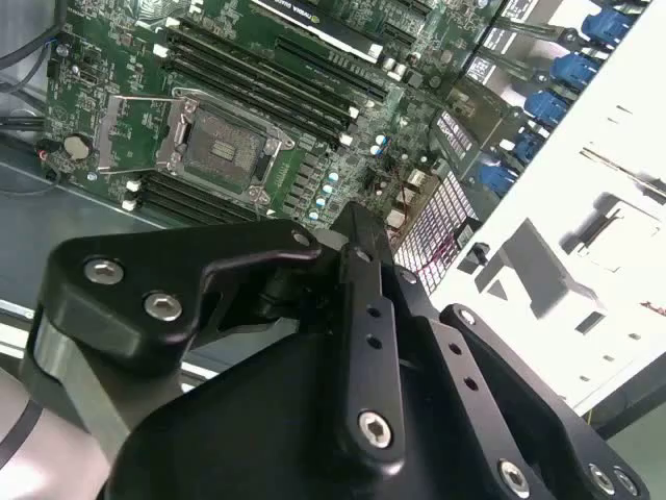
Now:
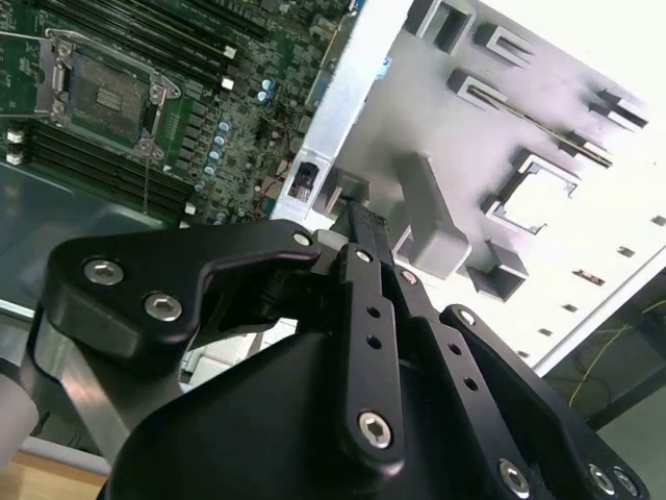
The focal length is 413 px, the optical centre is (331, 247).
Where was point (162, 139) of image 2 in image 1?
[270, 186]
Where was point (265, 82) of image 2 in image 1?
[379, 137]
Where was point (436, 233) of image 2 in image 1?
[567, 293]
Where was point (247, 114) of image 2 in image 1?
[355, 164]
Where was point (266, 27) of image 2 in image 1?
[385, 88]
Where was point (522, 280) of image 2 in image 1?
[603, 316]
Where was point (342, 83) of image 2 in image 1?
[530, 180]
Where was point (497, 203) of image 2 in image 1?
[582, 244]
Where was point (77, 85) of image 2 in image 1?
[195, 138]
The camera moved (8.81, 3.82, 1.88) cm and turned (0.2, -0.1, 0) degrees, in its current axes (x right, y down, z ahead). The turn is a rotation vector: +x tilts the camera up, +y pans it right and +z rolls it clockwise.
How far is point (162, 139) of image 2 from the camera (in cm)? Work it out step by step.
Match in image 1: (270, 186)
Lens distortion: small
Without the rotation = (270, 186) rotated by (-0.2, 0.1, 0) degrees = (271, 187)
Shift in x = 271 − 162 = 109 px
Pixels from centre = 271 − 331 = -60 px
Depth = (focal length × move right − pixels from centre × move ahead) / shift = (413 × 8.81 − (-60) × 1.88) / 109 = (3638.53 − (-112.8)) / 109 = 3751.33 / 109 = 34.4 cm
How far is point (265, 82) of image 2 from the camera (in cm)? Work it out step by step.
Match in image 1: (379, 137)
Lens distortion: small
Without the rotation = (379, 137) rotated by (-0.2, 0.1, 0) degrees = (380, 139)
Shift in x = 380 − 265 = 115 px
Pixels from centre = 380 − 331 = 49 px
Depth = (focal length × move right − pixels from centre × move ahead) / shift = (413 × 8.81 − 49 × 1.88) / 115 = (3638.53 − 92.12) / 115 = 3546.41 / 115 = 30.8 cm
